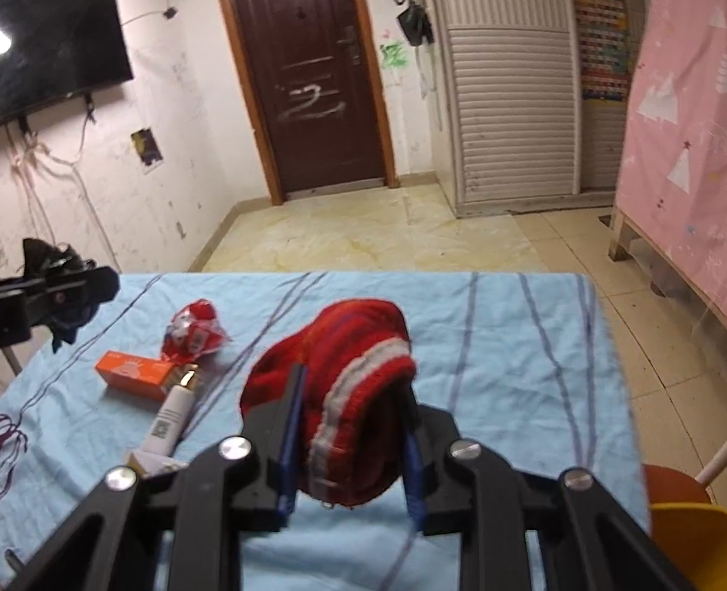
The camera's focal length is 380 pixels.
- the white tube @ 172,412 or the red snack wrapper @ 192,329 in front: white tube
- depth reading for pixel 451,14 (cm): 137.5
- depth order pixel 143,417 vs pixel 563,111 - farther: pixel 563,111
